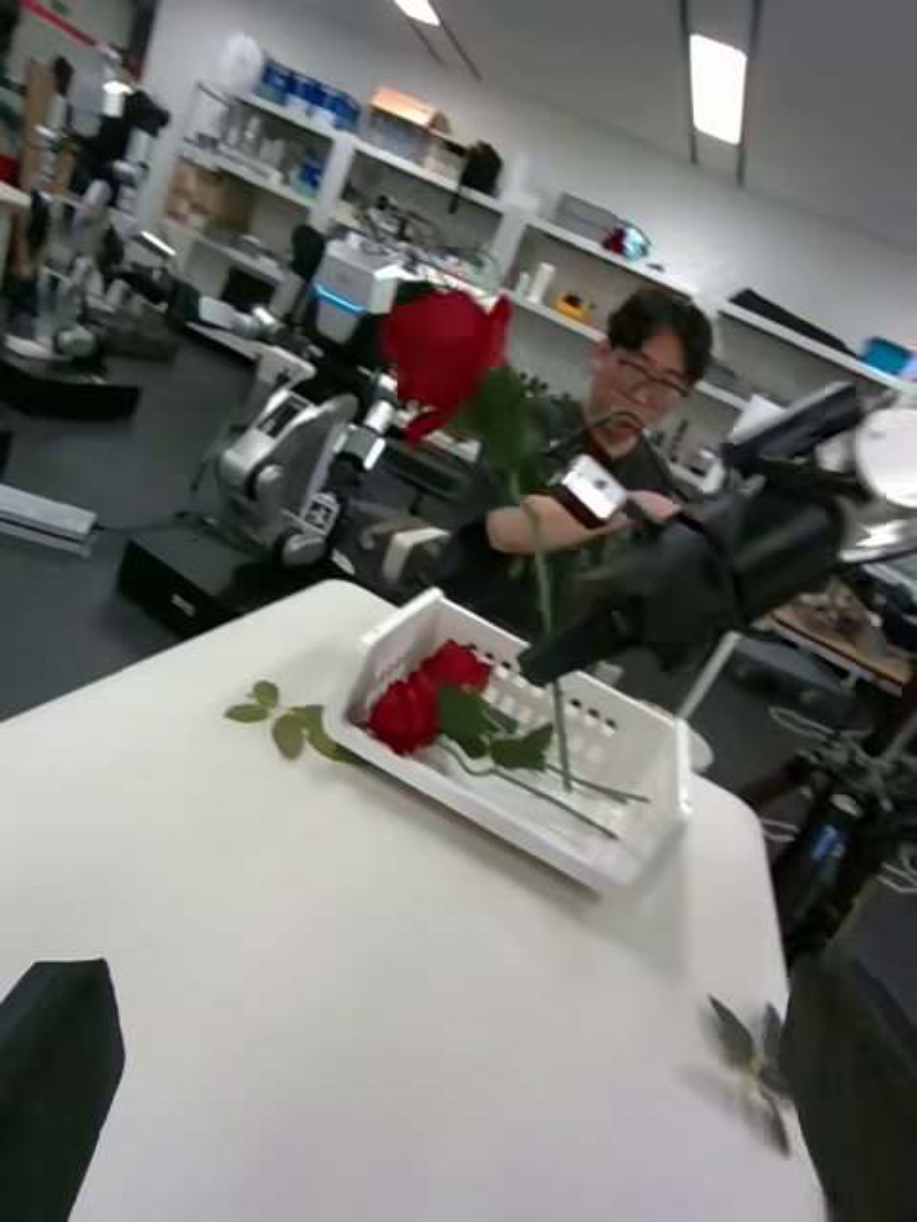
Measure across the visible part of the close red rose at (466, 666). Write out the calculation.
Physical size ≈ 8.1 cm
Edges: (426, 660), (490, 671)
Size in the image = √((490 - 426)² + (671 - 660)²) = 65 px
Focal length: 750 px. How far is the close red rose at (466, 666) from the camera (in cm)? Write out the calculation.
Depth = focal length · physical size / size in the image = 750 · 8.1 / 65 = 93.5 cm
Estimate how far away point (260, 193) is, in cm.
557.7
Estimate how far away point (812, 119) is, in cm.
400.1
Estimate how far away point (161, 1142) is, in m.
0.39
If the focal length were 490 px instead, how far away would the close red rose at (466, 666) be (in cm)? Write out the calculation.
Depth = focal length · physical size / size in the image = 490 · 8.1 / 65 = 61.1 cm
